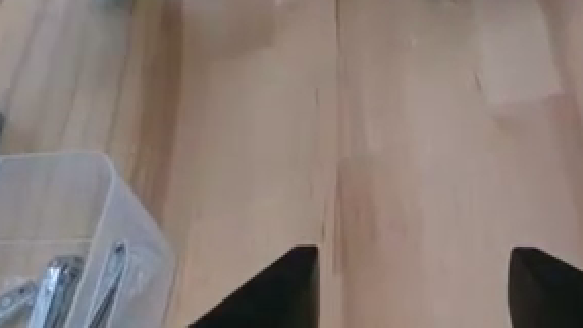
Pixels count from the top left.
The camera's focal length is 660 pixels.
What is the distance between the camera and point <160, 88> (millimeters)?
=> It's about 470 millimeters away.
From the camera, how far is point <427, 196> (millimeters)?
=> Maybe 353 millimeters.
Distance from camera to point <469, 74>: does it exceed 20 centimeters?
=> Yes
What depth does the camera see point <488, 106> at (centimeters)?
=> Estimated at 37.2 centimeters.
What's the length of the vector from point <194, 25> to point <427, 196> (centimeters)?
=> Close to 23.6 centimeters.
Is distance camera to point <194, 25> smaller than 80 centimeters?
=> Yes
